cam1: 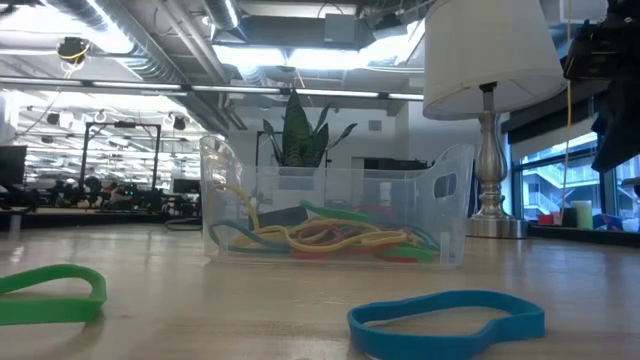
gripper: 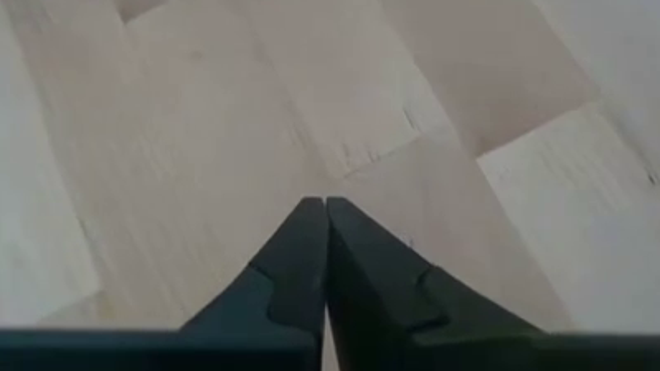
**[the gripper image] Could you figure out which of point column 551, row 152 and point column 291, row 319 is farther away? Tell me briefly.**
Point column 551, row 152 is more distant.

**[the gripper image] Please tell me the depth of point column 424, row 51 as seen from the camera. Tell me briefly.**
Maybe 0.198 metres.

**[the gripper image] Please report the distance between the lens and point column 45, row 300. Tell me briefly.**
Depth: 0.197 metres.

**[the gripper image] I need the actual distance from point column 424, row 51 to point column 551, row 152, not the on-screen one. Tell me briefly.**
0.055 metres or so.

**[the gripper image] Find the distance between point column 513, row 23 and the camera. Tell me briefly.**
About 0.196 metres from the camera.

